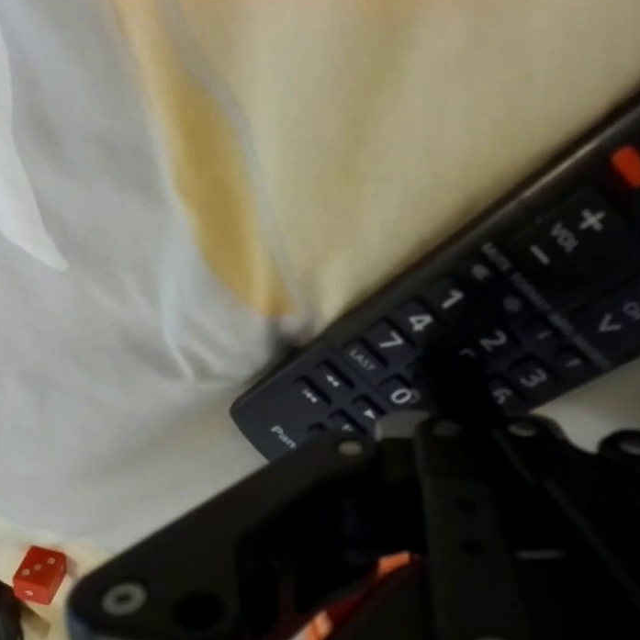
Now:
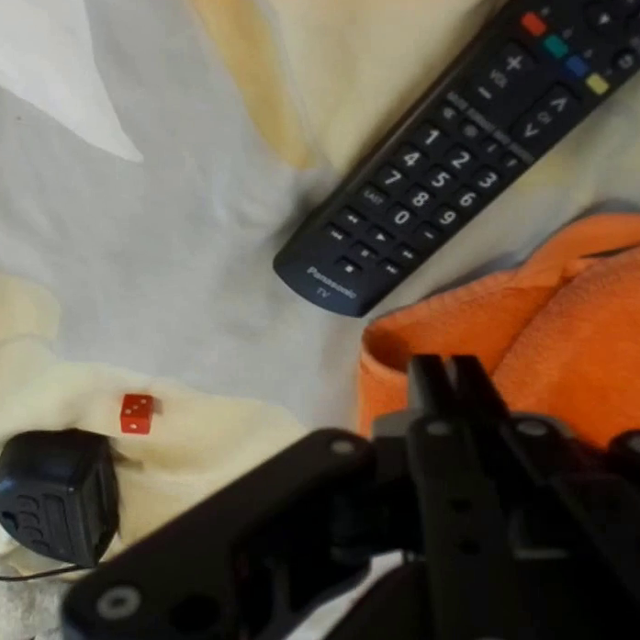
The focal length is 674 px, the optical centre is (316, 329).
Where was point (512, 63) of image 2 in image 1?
[589, 220]
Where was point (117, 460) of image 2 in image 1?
[26, 614]
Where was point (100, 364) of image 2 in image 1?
[4, 503]
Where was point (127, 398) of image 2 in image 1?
[31, 552]
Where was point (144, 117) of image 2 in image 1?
[73, 211]
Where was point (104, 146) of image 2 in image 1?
[24, 239]
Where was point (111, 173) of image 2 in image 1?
[31, 274]
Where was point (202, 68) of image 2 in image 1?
[148, 159]
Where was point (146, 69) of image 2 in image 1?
[79, 150]
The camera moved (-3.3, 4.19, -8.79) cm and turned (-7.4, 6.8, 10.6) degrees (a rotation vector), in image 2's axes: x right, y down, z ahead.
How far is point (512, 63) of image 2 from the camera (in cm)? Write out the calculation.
Same point in image 1: (589, 220)
Lens distortion: small
Without the rotation = (589, 220) rotated by (7.4, -6.8, -10.6) degrees = (475, 93)
Shift in x = 475 - 512 = -37 px
Pixels from centre = 475 - 316 = 159 px
Depth = (focal length * move right - pixels from centre * move ahead) / shift = (674 * (-3.3) - 159 * (-8.79)) / (-37) = (-2224.2 - (-1397.61)) / (-37) = -826.59 / (-37) = 22.3 cm
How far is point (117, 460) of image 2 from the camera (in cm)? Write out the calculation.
Same point in image 1: (26, 614)
Lens distortion: small
Without the rotation = (26, 614) rotated by (7.4, -6.8, -10.6) degrees = (-5, 584)
Shift in y = 584 - 460 = 124 px
Pixels from centre = 584 - 329 = 255 px
Depth = (focal length * move down - pixels from centre * move ahead) / shift = (674 * 4.19 - 255 * (-8.79)) / 124 = (2824.06 - (-2241.45)) / 124 = 5065.51 / 124 = 40.9 cm
